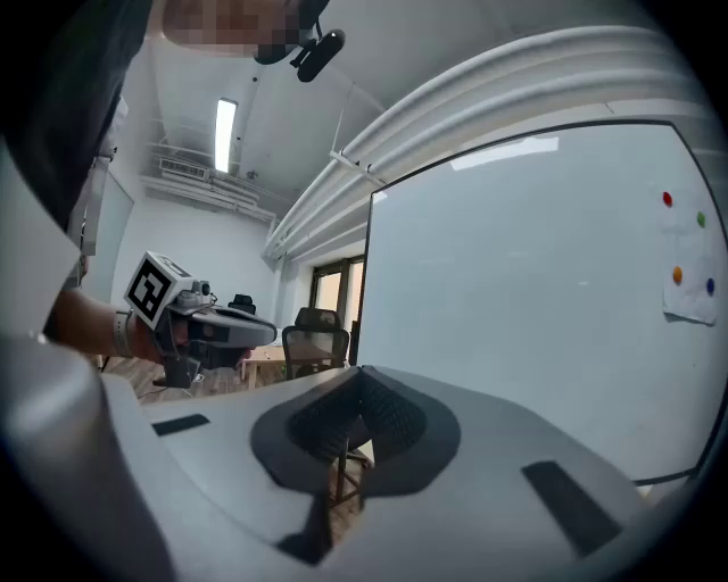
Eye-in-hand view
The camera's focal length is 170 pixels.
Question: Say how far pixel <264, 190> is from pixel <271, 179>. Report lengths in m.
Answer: 0.43 metres

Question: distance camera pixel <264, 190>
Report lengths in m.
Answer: 2.67 metres

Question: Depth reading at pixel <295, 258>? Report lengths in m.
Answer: 2.90 metres

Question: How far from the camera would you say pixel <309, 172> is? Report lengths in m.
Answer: 2.23 metres

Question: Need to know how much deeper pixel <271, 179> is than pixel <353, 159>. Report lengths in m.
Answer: 1.53 metres

